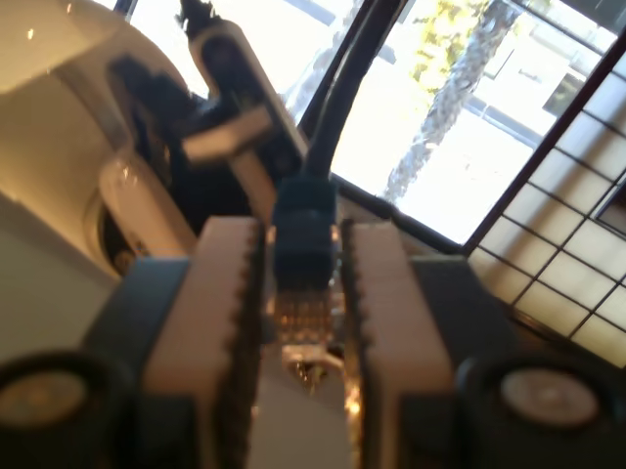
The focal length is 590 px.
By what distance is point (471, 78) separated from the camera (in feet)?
7.508

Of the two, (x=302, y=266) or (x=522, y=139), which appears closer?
(x=302, y=266)

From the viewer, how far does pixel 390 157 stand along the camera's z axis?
238.1 centimetres

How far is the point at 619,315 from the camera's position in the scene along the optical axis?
2333 mm

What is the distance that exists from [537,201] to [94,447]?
2.368m

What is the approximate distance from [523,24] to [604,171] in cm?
62.3

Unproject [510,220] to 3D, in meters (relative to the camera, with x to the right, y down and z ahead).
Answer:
(0.764, -0.069, 2.294)

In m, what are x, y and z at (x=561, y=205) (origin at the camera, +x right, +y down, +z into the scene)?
(0.941, -0.122, 2.248)

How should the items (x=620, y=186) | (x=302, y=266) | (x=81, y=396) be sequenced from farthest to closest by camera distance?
1. (x=620, y=186)
2. (x=302, y=266)
3. (x=81, y=396)

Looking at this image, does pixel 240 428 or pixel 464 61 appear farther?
pixel 464 61

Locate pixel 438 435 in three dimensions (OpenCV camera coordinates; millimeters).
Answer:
(15, 23, 71)

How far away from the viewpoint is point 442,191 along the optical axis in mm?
2330

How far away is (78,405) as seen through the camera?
0.229ft

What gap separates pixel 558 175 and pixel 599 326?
64.0 cm

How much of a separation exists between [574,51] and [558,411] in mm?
2427

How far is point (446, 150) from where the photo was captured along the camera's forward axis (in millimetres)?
2312

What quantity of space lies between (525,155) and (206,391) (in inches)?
92.19

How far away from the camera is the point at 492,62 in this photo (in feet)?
7.460

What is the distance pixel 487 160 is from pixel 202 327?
2.314 m

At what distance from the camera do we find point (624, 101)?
6.844 ft

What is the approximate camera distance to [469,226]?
2330mm

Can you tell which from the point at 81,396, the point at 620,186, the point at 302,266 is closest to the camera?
the point at 81,396

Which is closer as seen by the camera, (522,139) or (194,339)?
(194,339)
